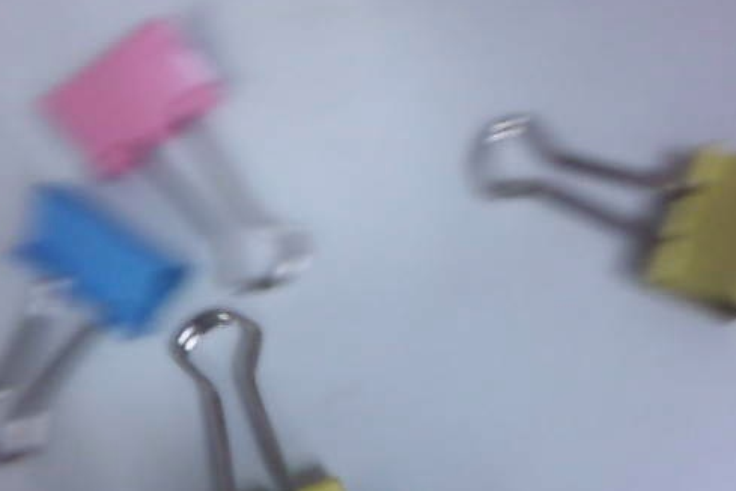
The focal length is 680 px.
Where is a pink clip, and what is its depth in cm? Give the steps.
Position in the image: (151, 85)
Endpoints: (76, 141), (194, 53)
Span in the image = √((194 − 76)² + (141 − 53)²) = 147 px
True span ≈ 2.7 cm
Distance from the camera = focal length × true span / span in the image = 680 × 2.7 / 147 = 12.5 cm
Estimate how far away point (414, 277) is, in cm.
11.8
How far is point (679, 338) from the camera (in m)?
0.115
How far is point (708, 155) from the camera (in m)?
0.114
